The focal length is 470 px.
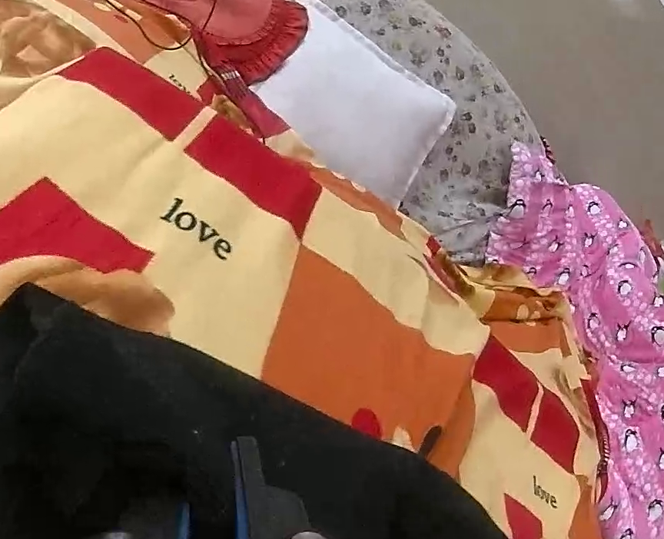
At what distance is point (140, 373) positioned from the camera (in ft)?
0.411

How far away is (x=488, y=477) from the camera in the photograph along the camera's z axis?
0.396 meters

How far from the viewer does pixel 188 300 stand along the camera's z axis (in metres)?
0.269

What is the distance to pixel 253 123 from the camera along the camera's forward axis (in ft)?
2.549

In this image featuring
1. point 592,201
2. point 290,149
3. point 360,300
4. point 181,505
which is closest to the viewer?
point 181,505

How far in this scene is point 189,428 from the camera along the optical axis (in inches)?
4.58

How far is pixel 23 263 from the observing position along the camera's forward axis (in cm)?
20.0

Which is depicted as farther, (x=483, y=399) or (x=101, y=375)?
(x=483, y=399)

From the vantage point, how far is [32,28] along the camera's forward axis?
405 mm

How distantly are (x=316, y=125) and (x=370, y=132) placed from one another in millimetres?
110

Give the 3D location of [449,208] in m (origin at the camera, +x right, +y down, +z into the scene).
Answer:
(0.287, -0.149, 1.118)

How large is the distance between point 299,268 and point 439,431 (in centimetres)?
16.2

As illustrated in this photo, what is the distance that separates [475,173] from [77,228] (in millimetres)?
1043

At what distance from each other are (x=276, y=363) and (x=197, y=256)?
0.085 m

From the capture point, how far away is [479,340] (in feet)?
1.514

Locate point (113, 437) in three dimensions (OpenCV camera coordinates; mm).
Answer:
(-56, 44, 108)

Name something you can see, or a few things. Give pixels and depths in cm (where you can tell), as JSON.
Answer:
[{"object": "patterned blanket", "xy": [95, 186], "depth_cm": 27.3}, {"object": "black pants", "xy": [157, 439], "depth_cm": 11.0}, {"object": "pink quilt", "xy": [642, 378]}, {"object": "white pillow", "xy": [349, 110], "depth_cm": 87.4}]

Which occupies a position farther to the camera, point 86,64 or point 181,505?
point 86,64
